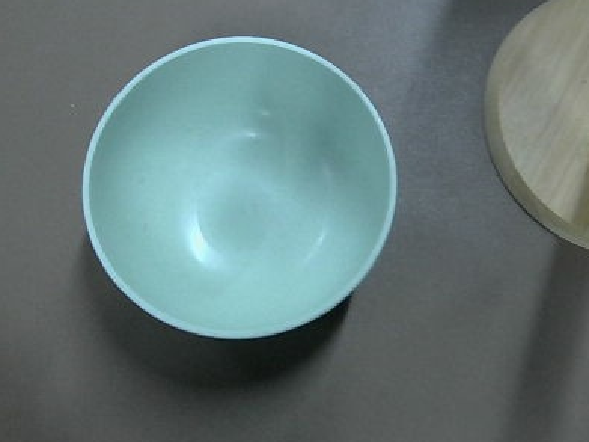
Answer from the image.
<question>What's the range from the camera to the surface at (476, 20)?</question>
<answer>14.9 in</answer>
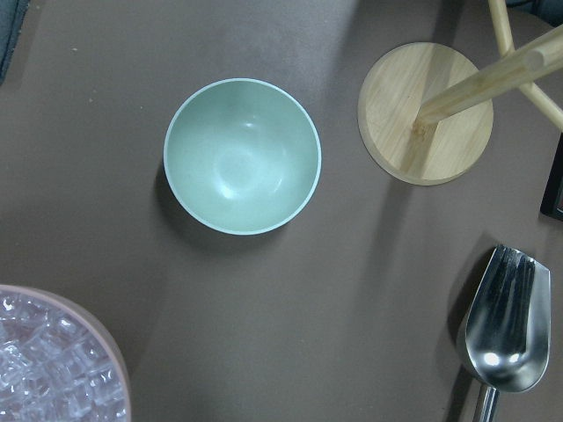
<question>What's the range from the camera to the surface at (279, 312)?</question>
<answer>15.9 in</answer>
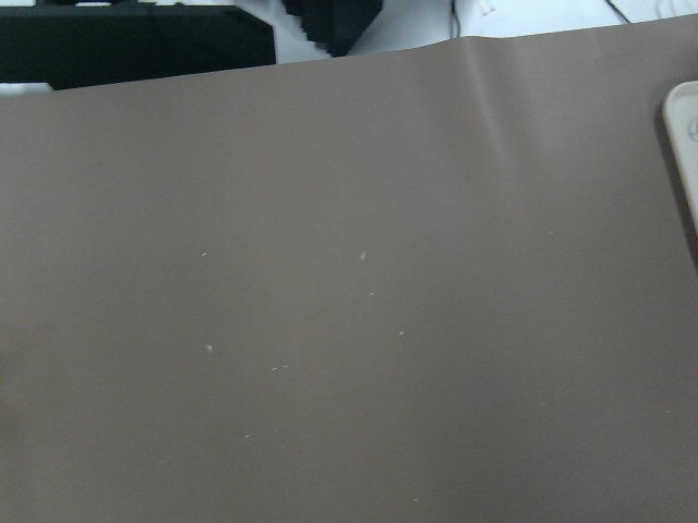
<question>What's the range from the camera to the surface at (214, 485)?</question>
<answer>17.3 in</answer>
